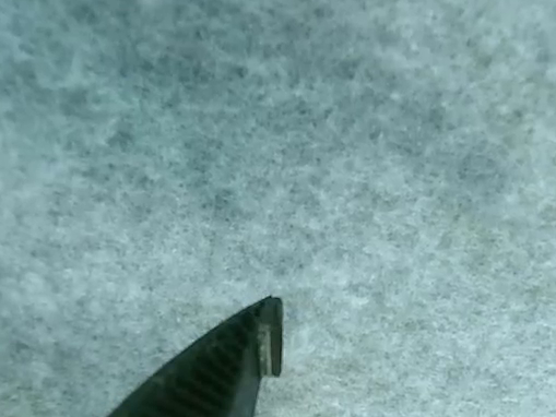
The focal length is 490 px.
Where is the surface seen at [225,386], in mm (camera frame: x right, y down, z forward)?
(-9, 32, 90)

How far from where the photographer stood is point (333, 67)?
0.125 metres

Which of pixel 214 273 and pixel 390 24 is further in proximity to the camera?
pixel 214 273

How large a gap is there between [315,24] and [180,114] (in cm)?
4.1

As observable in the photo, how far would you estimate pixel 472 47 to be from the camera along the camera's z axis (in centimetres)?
12.0

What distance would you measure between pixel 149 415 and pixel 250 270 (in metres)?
0.068

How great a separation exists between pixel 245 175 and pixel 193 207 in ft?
0.058

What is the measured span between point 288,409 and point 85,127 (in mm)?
106

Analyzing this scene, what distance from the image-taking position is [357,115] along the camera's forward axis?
12.8cm

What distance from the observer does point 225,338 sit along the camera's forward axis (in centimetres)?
10.3

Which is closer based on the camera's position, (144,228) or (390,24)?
(390,24)

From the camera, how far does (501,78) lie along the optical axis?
0.401 ft

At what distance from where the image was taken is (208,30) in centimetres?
12.5

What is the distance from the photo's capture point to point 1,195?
0.474 ft

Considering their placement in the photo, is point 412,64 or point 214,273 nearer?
point 412,64

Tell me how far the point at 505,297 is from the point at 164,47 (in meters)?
0.119

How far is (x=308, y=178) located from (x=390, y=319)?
0.051 m

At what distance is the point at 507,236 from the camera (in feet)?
0.447

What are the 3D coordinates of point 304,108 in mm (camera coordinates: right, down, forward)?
(7, -26, 129)

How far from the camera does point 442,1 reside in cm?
11.8

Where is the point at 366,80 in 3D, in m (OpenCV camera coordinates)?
(0.023, -0.033, 0.125)
